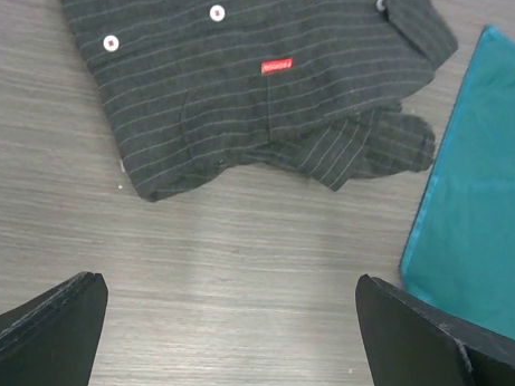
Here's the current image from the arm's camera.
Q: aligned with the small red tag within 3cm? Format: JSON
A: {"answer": false}
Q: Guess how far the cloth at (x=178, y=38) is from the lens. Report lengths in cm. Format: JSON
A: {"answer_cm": 33.7}
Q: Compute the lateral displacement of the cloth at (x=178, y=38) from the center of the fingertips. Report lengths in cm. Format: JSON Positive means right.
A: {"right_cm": -4.2}
